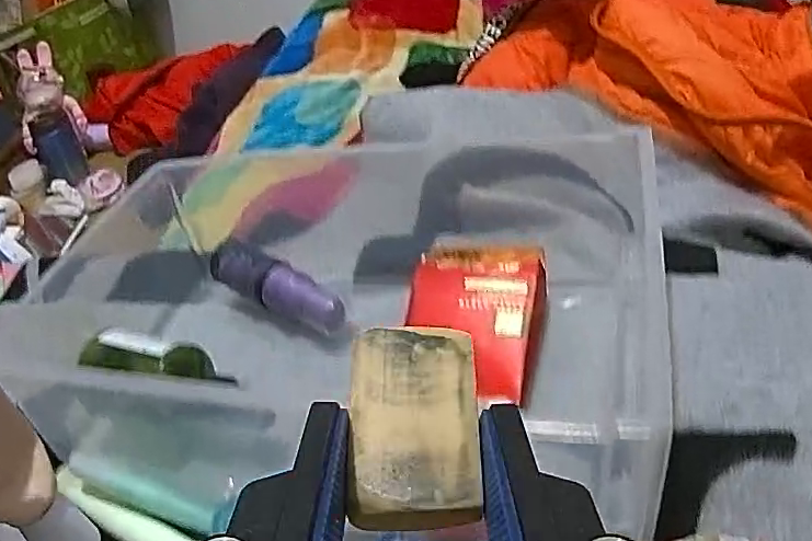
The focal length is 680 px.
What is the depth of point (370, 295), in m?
0.34
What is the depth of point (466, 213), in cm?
31.9
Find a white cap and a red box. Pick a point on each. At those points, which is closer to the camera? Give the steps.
White cap: pixel (63, 538), depth ≈ 18.4 cm
Red box: pixel (488, 290), depth ≈ 28.7 cm
Depths: 18.4 < 28.7
Answer: white cap
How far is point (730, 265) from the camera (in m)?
0.32
